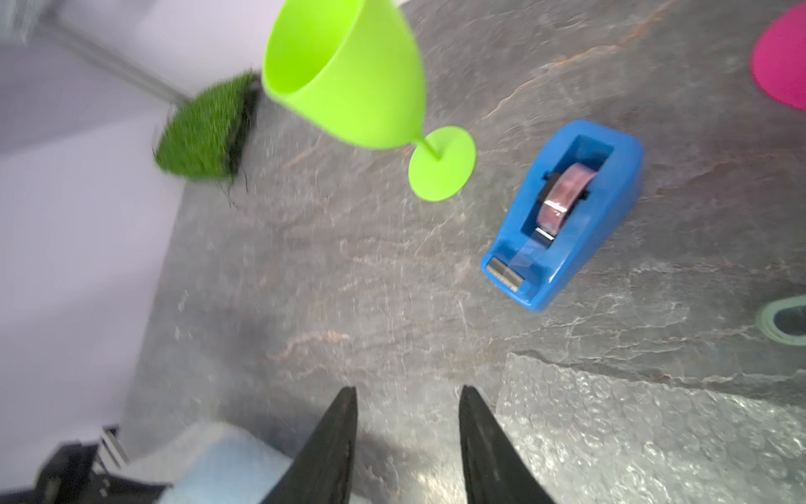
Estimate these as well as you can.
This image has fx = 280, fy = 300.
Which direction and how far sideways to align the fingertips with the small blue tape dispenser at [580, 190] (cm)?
Right by 10.2 cm
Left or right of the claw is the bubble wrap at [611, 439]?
Right
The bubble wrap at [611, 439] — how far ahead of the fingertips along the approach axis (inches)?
1.7 in
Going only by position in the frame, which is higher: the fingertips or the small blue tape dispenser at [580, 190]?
The small blue tape dispenser at [580, 190]
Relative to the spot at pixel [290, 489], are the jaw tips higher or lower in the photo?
Higher
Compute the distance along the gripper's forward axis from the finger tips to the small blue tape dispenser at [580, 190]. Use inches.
3.9 in
